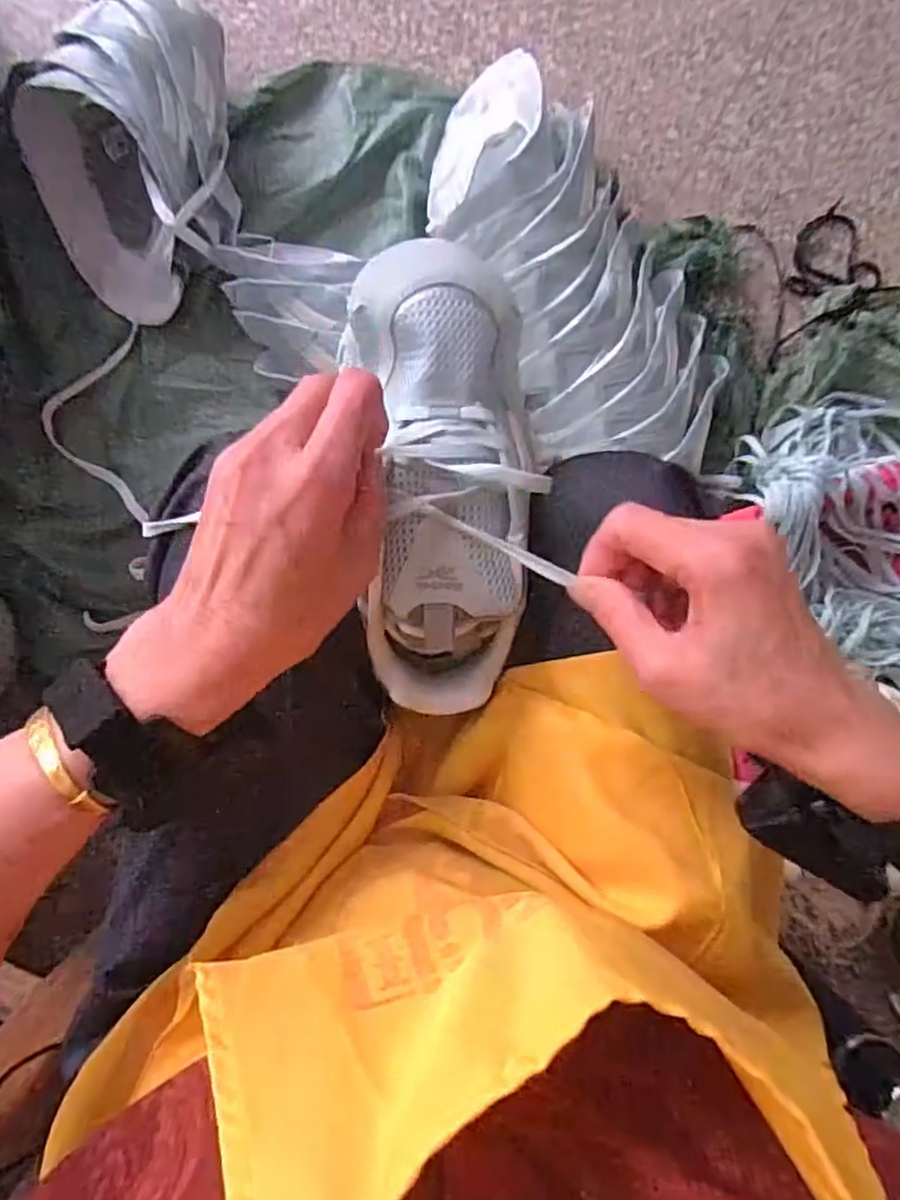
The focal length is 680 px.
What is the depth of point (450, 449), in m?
0.322
